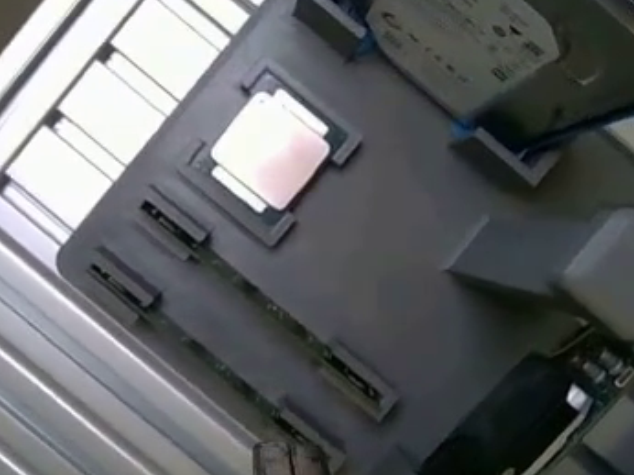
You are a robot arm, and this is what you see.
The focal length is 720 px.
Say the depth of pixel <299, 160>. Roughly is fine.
32 cm
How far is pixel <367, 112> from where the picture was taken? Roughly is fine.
34 cm
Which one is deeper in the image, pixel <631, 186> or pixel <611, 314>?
pixel <631, 186>
